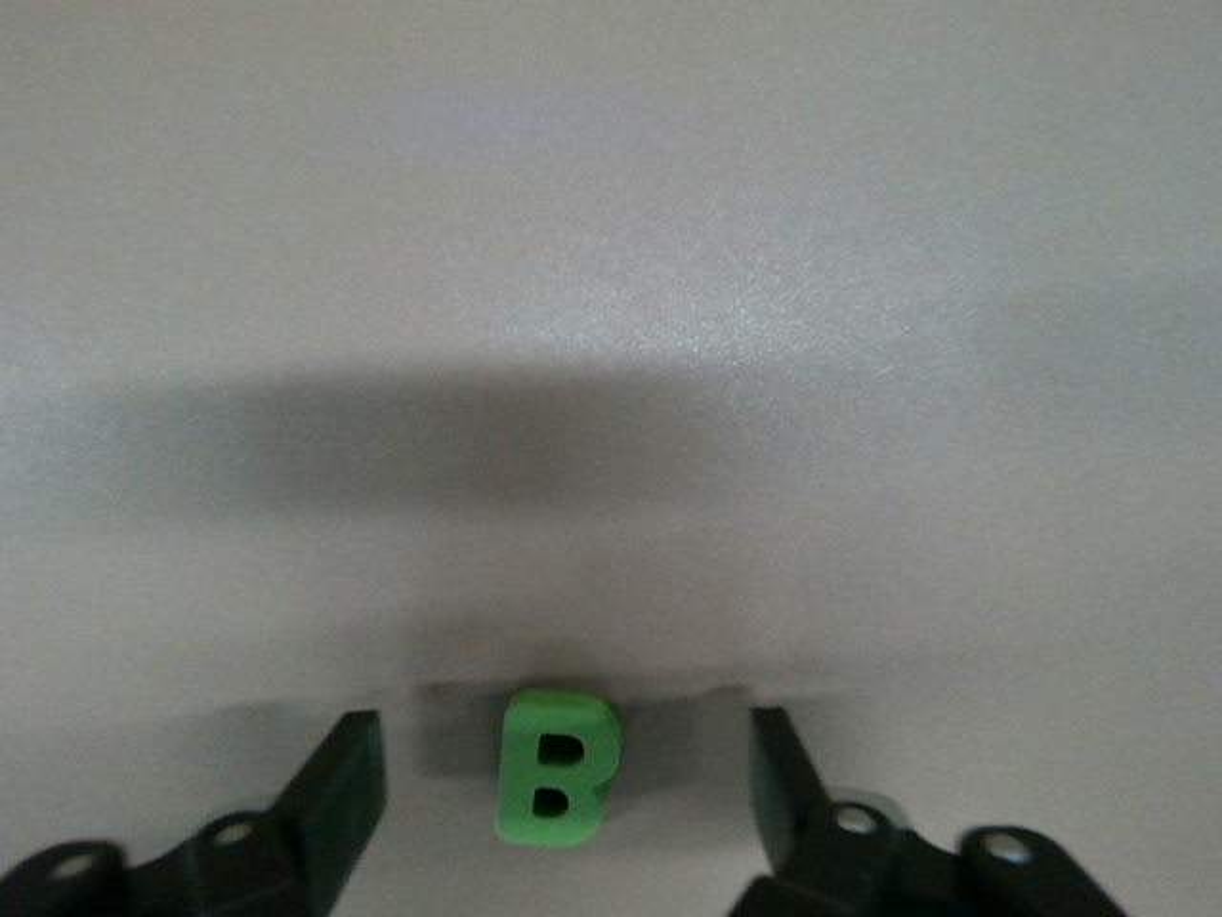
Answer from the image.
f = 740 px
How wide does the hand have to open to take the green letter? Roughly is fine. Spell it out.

two centimetres

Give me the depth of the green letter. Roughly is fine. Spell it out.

sixteen centimetres

